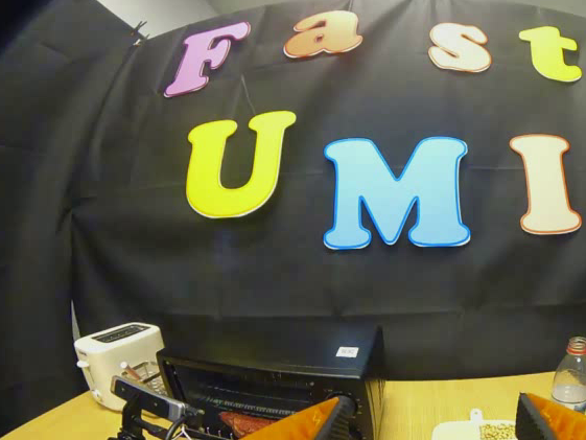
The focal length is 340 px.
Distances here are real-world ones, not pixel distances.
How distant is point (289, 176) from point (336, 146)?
0.135 meters

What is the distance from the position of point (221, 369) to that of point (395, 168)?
0.580m

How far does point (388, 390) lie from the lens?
0.568 metres

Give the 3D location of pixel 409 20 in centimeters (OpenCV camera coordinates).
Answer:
(27.3, -71.6, 83.1)

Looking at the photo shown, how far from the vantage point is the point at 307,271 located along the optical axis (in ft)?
2.452

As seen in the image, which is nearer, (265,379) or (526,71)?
(265,379)

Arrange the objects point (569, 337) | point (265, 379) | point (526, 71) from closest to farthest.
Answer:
1. point (265, 379)
2. point (569, 337)
3. point (526, 71)

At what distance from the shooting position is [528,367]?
0.524 m

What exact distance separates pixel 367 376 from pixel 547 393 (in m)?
0.399

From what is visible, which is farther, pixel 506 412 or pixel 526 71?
pixel 526 71

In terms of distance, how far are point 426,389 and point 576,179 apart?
2.169 ft

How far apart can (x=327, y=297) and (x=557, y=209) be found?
57.8 centimetres

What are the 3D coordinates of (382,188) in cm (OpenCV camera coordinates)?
(19.6, -8.0, 72.4)

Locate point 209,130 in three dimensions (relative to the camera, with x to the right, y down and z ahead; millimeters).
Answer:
(-259, -288, 924)

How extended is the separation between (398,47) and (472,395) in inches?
39.41

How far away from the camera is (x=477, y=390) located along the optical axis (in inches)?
19.39

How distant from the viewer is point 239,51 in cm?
97.3

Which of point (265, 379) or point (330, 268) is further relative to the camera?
point (330, 268)

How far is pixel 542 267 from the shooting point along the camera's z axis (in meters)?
0.567

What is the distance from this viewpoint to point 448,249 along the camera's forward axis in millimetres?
650

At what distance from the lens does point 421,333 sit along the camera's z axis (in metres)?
0.630

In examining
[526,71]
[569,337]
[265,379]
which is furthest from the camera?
[526,71]

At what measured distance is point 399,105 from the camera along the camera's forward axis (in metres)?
0.763
